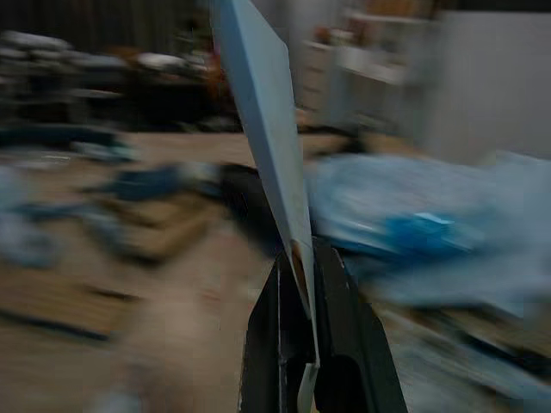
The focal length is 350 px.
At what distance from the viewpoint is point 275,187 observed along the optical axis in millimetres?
76

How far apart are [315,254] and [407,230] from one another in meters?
0.258

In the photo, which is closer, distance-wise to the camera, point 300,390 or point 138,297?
point 300,390

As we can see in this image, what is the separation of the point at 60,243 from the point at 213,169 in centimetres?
18.8

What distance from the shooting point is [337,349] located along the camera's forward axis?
0.066 meters

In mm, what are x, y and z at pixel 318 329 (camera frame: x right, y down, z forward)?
(9, 26, 74)

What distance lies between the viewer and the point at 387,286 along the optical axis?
0.317 m

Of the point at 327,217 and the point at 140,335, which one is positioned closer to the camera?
the point at 140,335

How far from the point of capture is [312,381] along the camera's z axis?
0.068 m

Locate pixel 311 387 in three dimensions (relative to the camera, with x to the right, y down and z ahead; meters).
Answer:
(0.008, 0.035, 0.069)

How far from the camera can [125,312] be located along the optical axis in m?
0.287

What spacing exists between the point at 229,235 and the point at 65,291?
0.530ft

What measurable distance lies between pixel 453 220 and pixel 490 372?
128 millimetres

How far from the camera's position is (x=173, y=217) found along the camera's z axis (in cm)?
39.4

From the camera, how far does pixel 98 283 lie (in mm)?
315

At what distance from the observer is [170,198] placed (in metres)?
0.427

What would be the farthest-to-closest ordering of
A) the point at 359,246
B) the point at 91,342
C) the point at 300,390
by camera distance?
the point at 359,246 > the point at 91,342 > the point at 300,390

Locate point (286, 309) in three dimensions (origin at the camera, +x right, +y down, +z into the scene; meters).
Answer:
(0.003, 0.022, 0.074)

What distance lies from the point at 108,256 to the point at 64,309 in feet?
0.234

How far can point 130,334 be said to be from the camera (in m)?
0.267

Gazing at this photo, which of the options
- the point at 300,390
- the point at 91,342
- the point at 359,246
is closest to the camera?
the point at 300,390

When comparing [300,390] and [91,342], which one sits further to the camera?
[91,342]

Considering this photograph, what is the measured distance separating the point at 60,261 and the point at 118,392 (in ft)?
0.543
